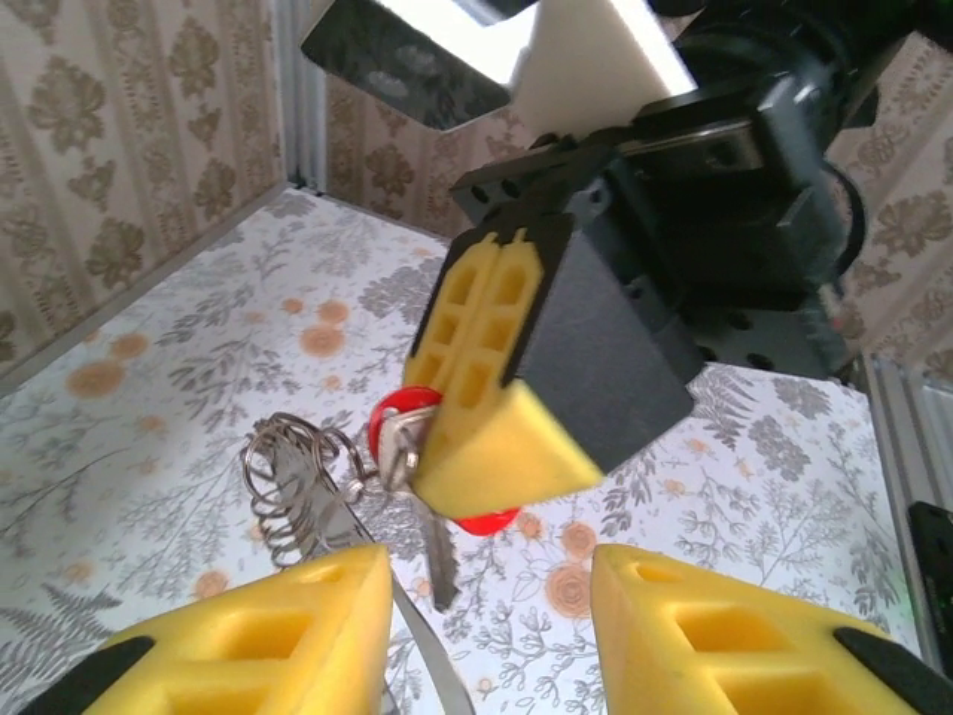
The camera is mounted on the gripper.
Ignoring left-right and up-down, how far ahead of the fingers along the gripper's axis is the key @ (402, 431)? No need to be exact. -> About 4 centimetres.
Must the end effector translate rightward to align with the key @ (402, 431)? True or false? -> False.
